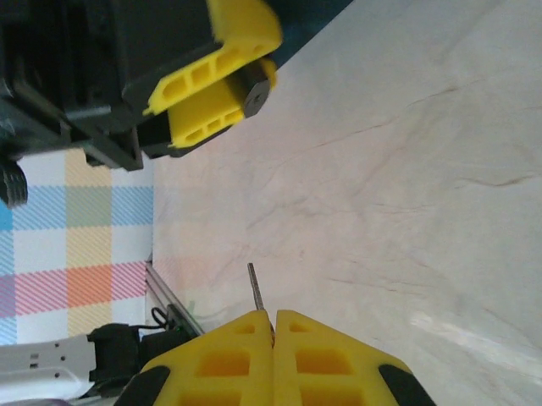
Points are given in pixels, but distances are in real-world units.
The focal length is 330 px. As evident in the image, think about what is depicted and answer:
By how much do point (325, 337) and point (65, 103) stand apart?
112 mm

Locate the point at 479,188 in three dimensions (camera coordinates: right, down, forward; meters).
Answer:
(0.100, -0.007, 0.155)

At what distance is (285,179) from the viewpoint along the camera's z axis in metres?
0.290

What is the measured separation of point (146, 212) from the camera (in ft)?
2.491

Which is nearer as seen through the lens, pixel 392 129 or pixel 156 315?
pixel 392 129

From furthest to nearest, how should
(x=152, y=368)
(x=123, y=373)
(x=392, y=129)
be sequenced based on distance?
(x=123, y=373) > (x=392, y=129) > (x=152, y=368)

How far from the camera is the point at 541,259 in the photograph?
0.444ft

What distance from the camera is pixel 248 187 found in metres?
0.347

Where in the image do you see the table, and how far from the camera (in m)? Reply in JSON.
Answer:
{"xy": [406, 186], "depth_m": 0.188}

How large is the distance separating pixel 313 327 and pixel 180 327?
1.631 feet

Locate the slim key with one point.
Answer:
(254,289)

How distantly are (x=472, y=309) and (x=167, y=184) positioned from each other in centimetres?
53.9

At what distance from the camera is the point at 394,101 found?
194mm

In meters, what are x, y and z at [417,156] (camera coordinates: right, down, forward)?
(0.082, -0.026, 0.182)

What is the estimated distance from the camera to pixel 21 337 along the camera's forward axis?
0.662 meters

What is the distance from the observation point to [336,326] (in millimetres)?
238

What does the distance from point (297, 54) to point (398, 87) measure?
0.110 m

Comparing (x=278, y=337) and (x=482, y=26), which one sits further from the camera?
(x=482, y=26)

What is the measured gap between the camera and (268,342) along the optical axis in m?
0.072
